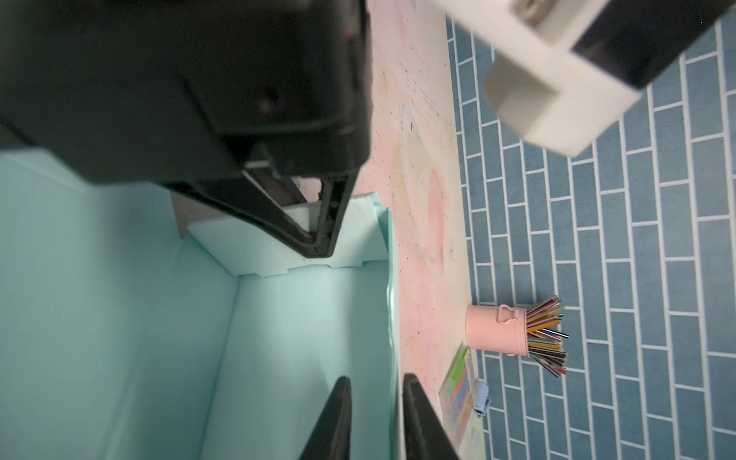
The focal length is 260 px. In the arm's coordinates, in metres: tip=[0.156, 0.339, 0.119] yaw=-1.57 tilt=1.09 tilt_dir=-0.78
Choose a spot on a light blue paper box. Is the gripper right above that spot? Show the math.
Light blue paper box: at (124, 304)
Spot straight below the gripper: (258, 362)
Offset right in the picture ≈ -0.055 m
Offset up in the picture ≈ 0.029 m
Picture right, in the arm's axes = (cos(yaw), sin(yaw)) = (cos(-1.57), sin(-1.57)) = (0.001, -1.000)
Picture up, in the arm's axes = (-sin(yaw), cos(yaw)) = (1.000, 0.001)
Move = offset right × picture right + offset up × picture up = -0.055 × (0.001, -1.000) + 0.029 × (1.000, 0.001) = (0.029, 0.055) m
New position = tip + move = (0.156, 0.339) + (0.029, 0.055) = (0.185, 0.394) m
Length of the move = √(0.029² + 0.055²) = 0.062 m
Lined up (within 0.02 m)? 0.062 ≥ 0.02, so no
